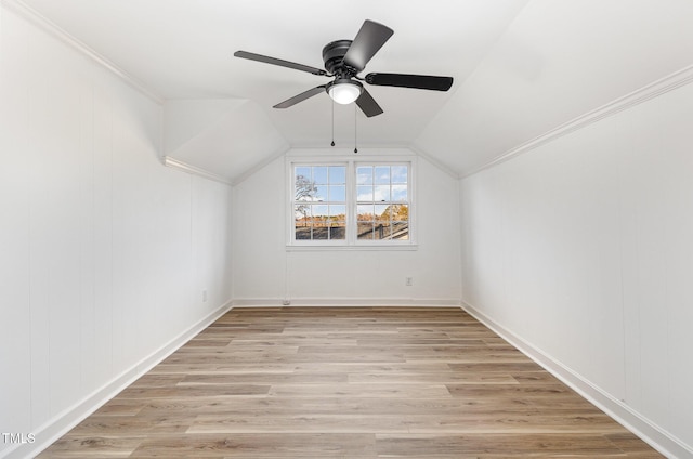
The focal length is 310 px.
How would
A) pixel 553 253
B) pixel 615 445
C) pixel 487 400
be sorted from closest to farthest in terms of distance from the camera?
1. pixel 615 445
2. pixel 487 400
3. pixel 553 253

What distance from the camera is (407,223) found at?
473 cm

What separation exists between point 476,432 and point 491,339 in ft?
5.36

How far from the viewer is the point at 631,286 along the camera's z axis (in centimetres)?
184

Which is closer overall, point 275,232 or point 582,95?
point 582,95

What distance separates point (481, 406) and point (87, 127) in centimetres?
315

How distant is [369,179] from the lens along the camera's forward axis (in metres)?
4.76

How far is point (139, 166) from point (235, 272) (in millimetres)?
2342

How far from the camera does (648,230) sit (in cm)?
173

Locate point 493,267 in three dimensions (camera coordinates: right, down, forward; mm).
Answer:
(1704, 446, 3641)

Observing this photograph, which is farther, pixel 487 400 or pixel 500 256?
pixel 500 256

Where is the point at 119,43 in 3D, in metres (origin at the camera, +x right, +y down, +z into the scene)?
(-1.44, -1.18, 1.99)

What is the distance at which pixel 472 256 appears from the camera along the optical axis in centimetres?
420

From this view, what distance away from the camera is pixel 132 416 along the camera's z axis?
199cm

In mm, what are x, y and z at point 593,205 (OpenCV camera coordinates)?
(1666, -164, 2111)

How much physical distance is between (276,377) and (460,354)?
1.66 metres

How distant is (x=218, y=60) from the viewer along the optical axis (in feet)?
7.32

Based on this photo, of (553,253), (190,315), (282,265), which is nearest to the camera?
(553,253)

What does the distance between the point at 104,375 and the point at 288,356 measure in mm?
1346

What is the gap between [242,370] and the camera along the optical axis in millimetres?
2590

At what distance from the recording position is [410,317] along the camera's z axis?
4.05m

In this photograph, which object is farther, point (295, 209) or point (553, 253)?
point (295, 209)

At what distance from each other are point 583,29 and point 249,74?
2149 mm
